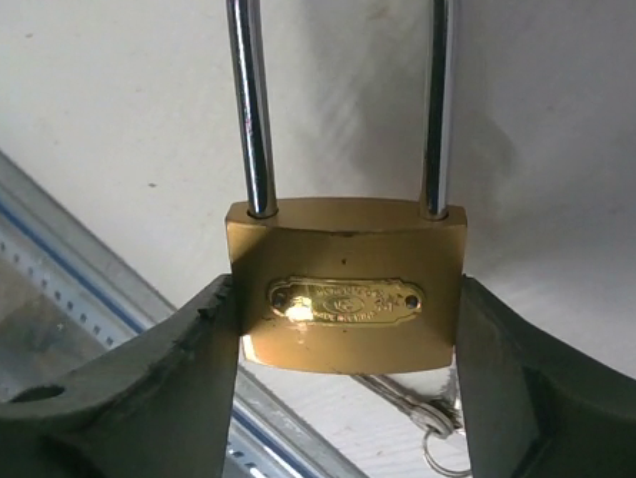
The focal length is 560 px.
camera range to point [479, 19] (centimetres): 11
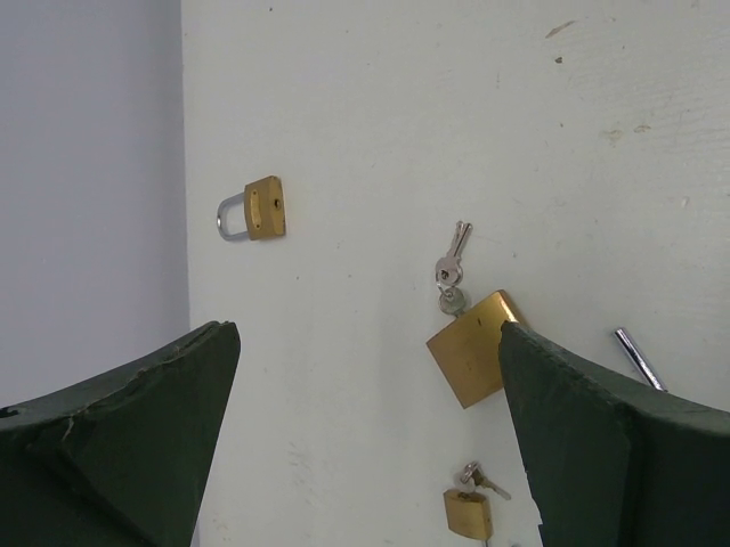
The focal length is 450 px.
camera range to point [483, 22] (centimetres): 27
